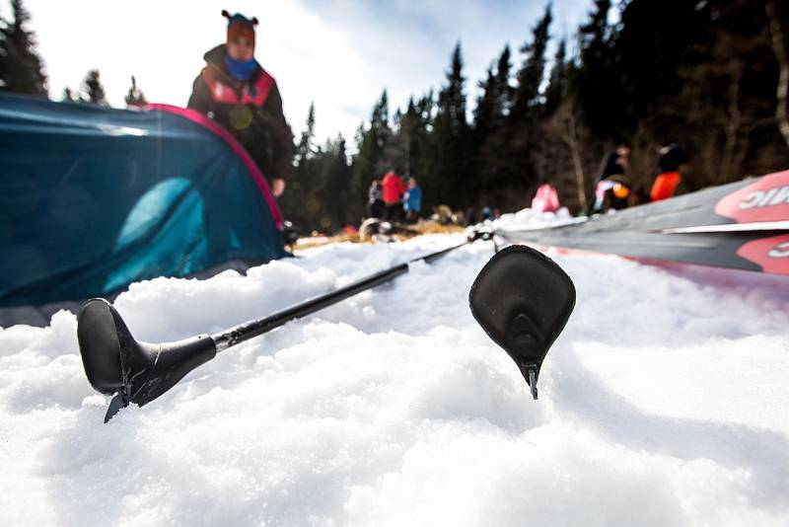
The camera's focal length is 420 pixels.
Input: Report the depth difference of the ski pole shaft at <318, 302> with respect to the ski pole at <180, 358>.
a. 14.7 centimeters
b. 30.1 centimeters
c. 7.2 centimeters
Output: a
Input: How much extra depth does the surface at <1, 253> have over the surface at <535, 325>?
a. 34.6 centimeters
b. 19.7 centimeters
c. 11.2 centimeters
Output: a
Input: Could you tell me how far apart the ski pole at <180, 358> and the ski pole shaft at <318, 302> really are?
a. 38.5 centimeters
b. 22.8 centimeters
Output: b
Input: in the picture how much farther away the surface at <68, 145> is than the surface at <212, 307>
a. 34.7 centimeters
b. 20.0 centimeters
Output: b
Input: The surface at <1, 253> is how far from the surface at <68, 145>?
a. 13.4 centimeters
b. 138.4 centimeters
c. 29.1 centimeters
d. 63.5 centimeters
Output: c
Input: Find the real distance, not the image one, between the surface at <535, 325> and the surface at <212, 307>.
a. 59.6 centimeters
b. 35.1 centimeters
Output: a
